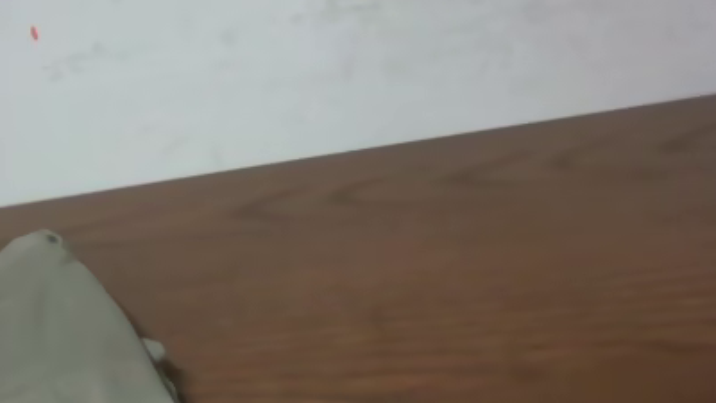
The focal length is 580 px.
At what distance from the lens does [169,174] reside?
0.61 meters

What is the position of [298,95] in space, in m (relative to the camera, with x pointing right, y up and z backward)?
(-0.061, 0.105, -0.590)

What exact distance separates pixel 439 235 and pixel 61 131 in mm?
394

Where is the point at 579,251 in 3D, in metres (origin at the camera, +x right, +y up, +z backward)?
(0.155, -0.036, -0.424)

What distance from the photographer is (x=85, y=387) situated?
0.24 metres

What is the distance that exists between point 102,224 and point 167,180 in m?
0.10

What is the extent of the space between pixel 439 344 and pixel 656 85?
437 mm

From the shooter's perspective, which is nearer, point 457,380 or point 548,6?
point 457,380

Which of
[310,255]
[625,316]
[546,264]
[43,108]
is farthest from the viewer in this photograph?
[43,108]

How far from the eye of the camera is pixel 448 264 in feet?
1.39

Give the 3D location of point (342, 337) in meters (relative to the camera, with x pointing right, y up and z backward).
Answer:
(-0.010, -0.086, -0.364)

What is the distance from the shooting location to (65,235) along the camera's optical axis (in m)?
0.52

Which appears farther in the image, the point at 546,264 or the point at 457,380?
the point at 546,264

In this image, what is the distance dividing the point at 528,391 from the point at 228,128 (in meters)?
0.40

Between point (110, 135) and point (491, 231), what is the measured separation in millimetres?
388

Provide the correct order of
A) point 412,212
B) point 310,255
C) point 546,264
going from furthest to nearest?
point 412,212 > point 310,255 > point 546,264

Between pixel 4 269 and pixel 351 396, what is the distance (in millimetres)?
264

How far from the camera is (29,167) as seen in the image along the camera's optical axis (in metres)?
0.58

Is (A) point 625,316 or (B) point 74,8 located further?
(B) point 74,8

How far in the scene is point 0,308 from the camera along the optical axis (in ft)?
1.05

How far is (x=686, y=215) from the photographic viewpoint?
45.4cm

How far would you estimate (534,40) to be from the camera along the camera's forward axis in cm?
60.0

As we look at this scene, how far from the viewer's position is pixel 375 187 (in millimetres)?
544
